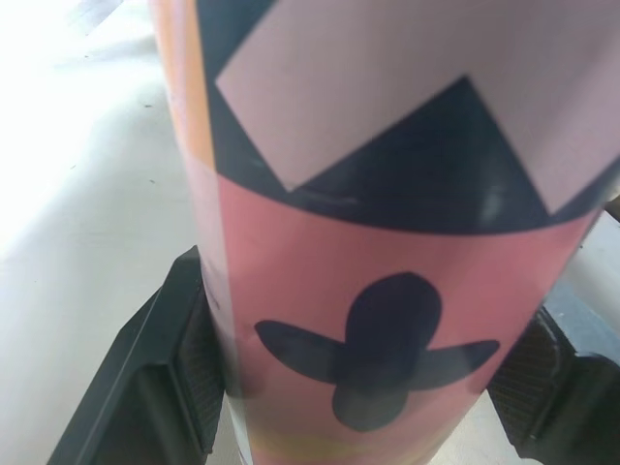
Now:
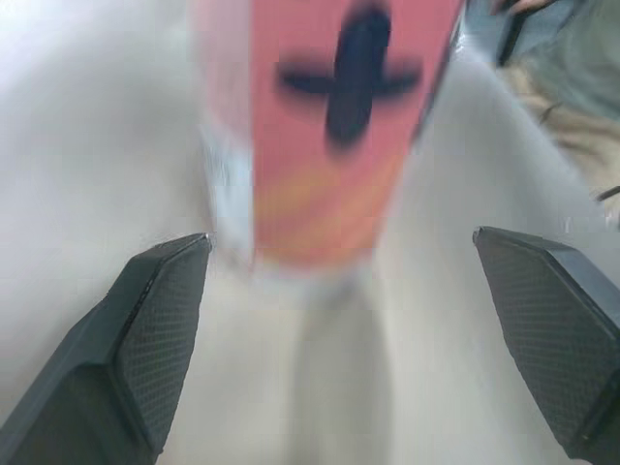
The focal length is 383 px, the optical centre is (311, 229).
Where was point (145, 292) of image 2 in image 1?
on the gripper
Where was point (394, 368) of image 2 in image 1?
out of view
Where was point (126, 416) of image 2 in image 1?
on the gripper
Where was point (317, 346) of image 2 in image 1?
out of view
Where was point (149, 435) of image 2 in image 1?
on the gripper
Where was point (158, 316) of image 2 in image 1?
on the gripper
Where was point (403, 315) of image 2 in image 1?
out of view
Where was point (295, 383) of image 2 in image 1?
out of view
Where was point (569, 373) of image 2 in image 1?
on the gripper
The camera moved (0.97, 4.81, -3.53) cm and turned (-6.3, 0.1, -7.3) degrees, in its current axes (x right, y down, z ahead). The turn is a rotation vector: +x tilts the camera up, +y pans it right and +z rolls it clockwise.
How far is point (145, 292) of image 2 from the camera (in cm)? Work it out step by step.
Same point in image 1: it moves with the camera, so can't triangulate
Estimated depth: about 6.6 cm
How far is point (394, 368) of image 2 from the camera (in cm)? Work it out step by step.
Same point in image 1: out of view, so can't triangulate
Estimated depth: about 11.4 cm
